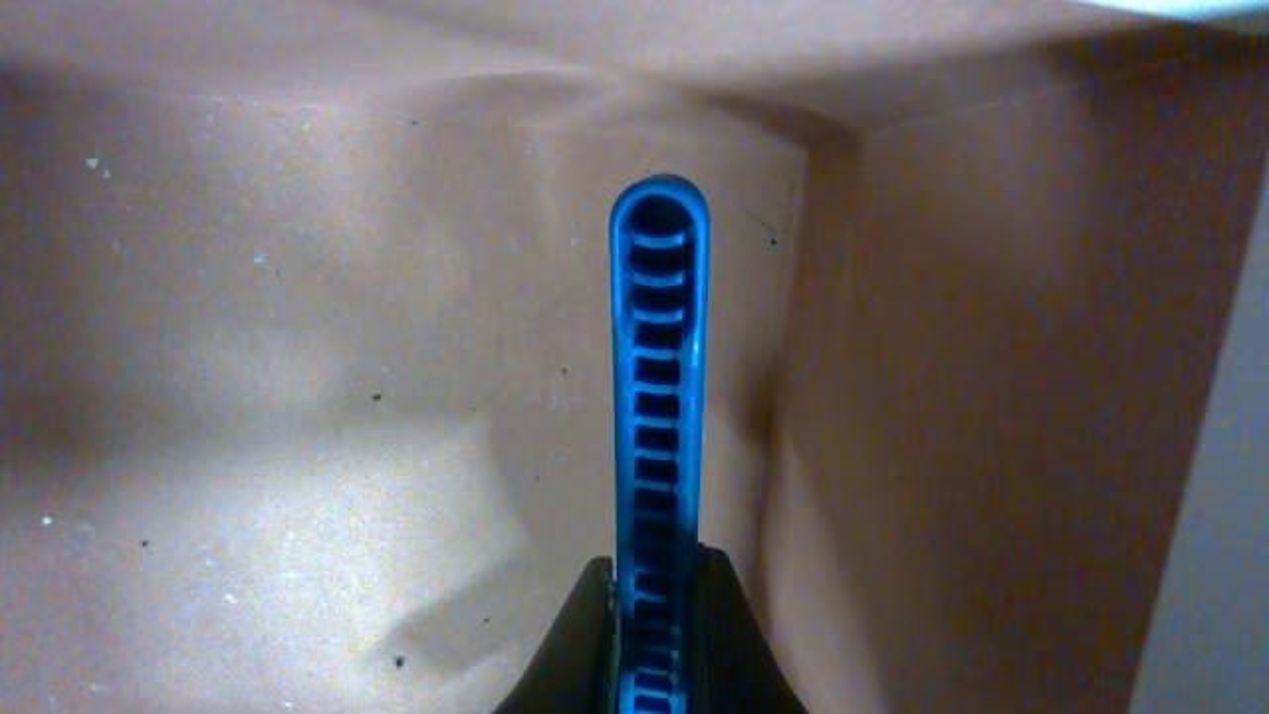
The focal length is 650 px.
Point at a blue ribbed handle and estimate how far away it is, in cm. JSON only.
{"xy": [659, 227], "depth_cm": 7.0}
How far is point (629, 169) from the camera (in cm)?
11.7
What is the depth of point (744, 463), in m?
0.133
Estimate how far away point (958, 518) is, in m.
0.079
